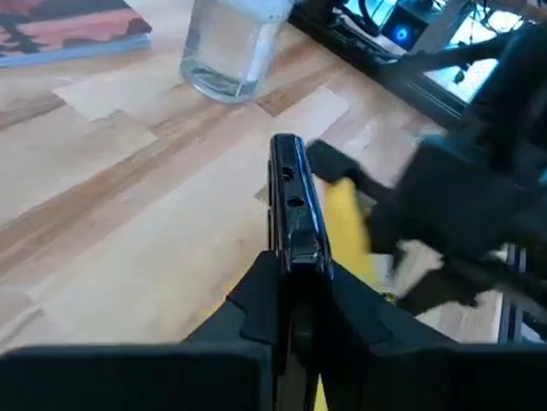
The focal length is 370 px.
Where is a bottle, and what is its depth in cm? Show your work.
Position in the image: (235, 26)
Edge pixels: (188, 35), (272, 54)
Size in the image = √((272 - 188)² + (54 - 35)²) = 86 px
Real size ≈ 8.3 cm
Distance = focal length · real size / size in the image = 370 · 8.3 / 86 = 35.7 cm
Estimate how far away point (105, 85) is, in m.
0.327
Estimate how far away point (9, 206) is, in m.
0.228
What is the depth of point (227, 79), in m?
0.363
